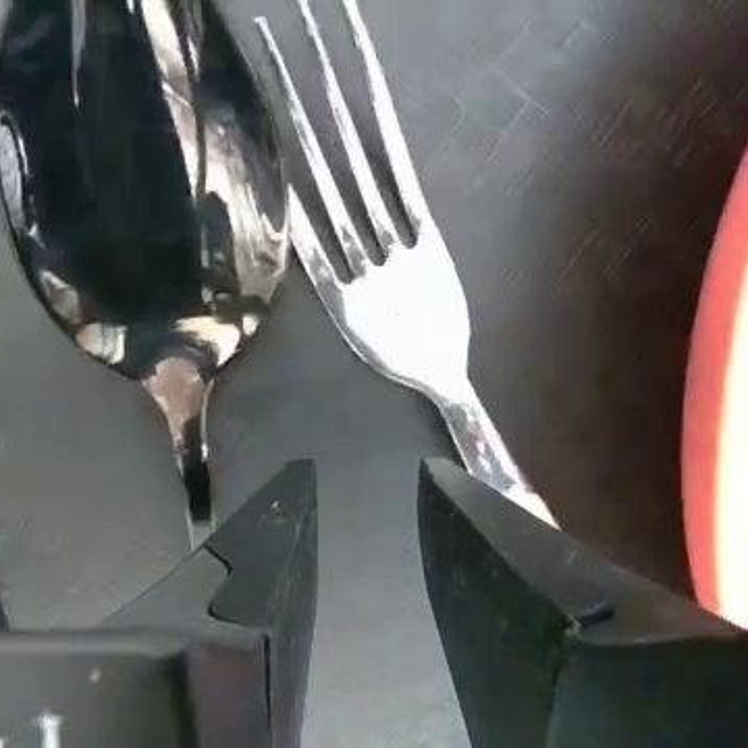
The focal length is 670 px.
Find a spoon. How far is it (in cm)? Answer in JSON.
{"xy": [125, 208], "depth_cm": 10.4}
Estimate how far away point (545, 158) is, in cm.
12.5
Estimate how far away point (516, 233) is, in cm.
12.6
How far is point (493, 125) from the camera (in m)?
0.122
